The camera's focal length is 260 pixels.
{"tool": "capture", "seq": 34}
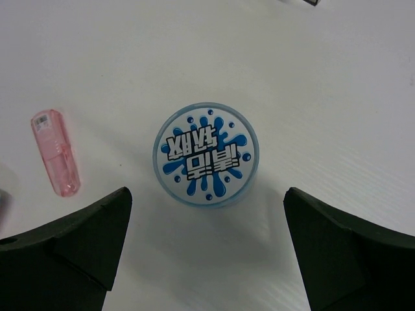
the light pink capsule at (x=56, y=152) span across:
2.6 centimeters
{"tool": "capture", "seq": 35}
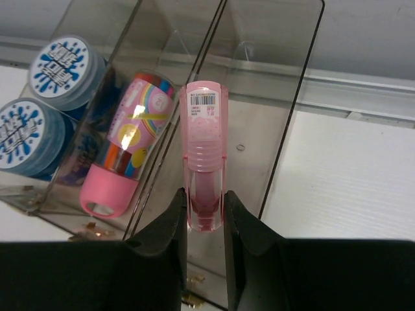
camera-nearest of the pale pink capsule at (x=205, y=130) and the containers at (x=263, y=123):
the pale pink capsule
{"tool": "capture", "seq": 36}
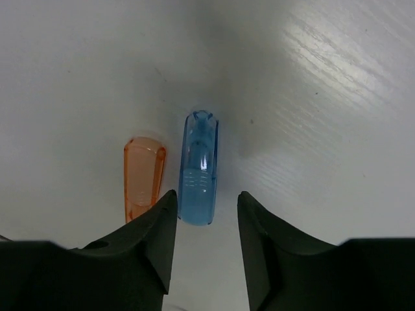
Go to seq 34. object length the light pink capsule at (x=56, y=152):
8.4 centimeters
